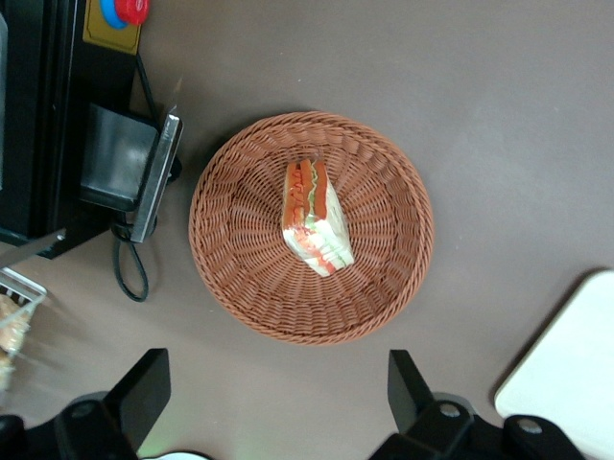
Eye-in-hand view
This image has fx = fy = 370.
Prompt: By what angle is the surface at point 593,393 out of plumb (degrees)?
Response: 89°.

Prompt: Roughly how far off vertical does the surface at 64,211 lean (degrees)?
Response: 1°.

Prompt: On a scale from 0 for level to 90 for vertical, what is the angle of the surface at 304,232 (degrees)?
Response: 20°.

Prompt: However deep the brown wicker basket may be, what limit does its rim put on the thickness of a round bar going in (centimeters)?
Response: 27.5 cm.

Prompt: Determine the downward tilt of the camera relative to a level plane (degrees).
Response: 72°.

